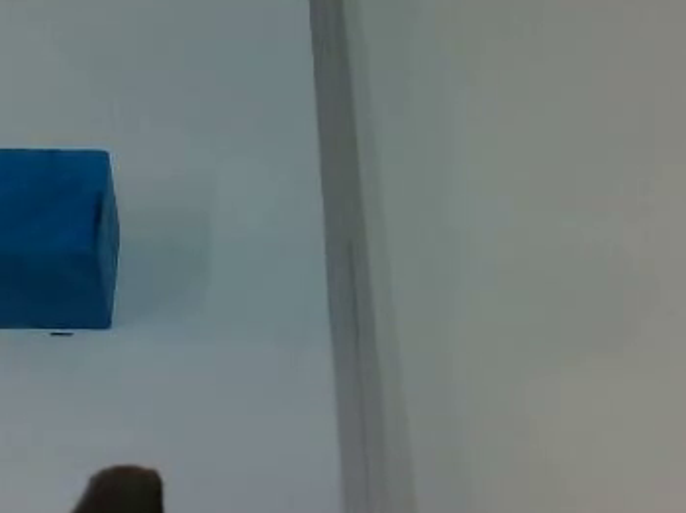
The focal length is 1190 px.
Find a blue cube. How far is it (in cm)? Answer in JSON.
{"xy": [44, 224], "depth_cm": 41.7}
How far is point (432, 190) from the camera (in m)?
0.494
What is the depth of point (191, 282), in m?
0.462
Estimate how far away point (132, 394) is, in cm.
43.0
